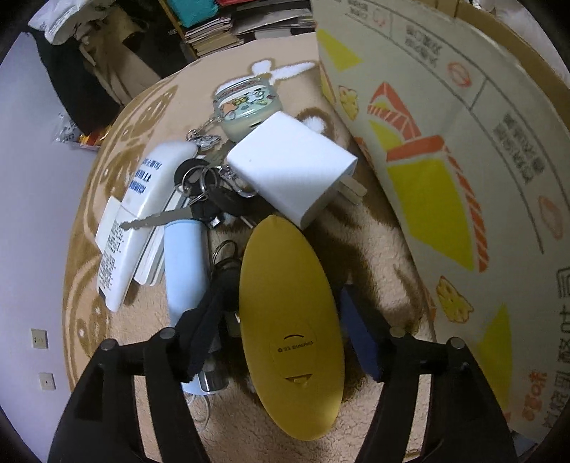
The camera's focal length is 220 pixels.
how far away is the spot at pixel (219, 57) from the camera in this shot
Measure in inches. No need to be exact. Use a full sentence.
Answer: The camera sees the spot at pixel (219, 57) at a depth of 10 inches.
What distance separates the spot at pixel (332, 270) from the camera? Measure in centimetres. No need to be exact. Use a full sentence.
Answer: The estimated depth of the spot at pixel (332, 270) from the camera is 12 centimetres.
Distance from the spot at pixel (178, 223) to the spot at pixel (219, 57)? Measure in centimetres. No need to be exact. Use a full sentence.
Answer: The segment joining the spot at pixel (219, 57) and the spot at pixel (178, 223) has a length of 29 centimetres.
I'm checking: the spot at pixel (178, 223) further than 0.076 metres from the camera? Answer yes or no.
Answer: Yes
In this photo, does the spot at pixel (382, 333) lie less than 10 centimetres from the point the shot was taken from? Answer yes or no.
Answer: Yes
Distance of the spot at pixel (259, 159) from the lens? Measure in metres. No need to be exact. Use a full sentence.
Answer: The spot at pixel (259, 159) is at a depth of 0.12 metres.
